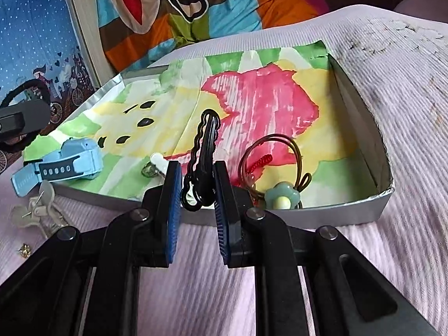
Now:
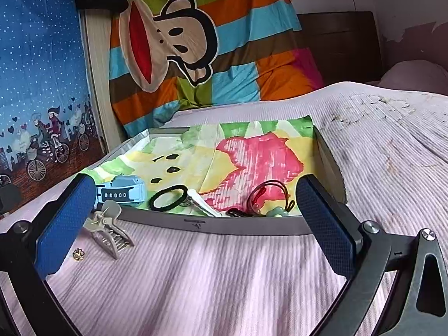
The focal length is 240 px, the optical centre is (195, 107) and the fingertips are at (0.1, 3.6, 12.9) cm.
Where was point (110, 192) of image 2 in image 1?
[49, 168]
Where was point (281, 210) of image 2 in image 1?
[289, 189]
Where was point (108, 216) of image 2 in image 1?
[43, 204]
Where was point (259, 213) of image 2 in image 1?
[254, 189]
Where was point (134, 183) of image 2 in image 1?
[82, 149]
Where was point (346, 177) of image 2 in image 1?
[381, 128]
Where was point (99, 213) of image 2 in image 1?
[34, 199]
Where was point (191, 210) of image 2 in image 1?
[159, 183]
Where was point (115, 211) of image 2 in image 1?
[48, 196]
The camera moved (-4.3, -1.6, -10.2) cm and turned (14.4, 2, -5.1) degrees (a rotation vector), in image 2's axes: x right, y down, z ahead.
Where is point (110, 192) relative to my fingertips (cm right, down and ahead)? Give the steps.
In image 1: (49, 168)
Lens distortion: too large to triangulate
Depth: about 26.4 cm
Right of the camera: about -10.3 cm
Down from the camera: about 10.2 cm
From the fingertips = (right, down, depth) - fingertips = (-10.3, 10.2, 26.4) - (0.1, 3.6, 12.9) = (-10.4, 6.6, 13.5) cm
Between the fingers? no
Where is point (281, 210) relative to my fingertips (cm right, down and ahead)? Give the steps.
In image 1: (289, 189)
Lens distortion: too large to triangulate
Depth: about 22.9 cm
Right of the camera: about 9.2 cm
Down from the camera: about 11.0 cm
From the fingertips = (right, down, depth) - fingertips = (9.2, 11.0, 22.9) - (0.1, 3.6, 12.9) = (9.1, 7.4, 10.0) cm
Between the fingers? no
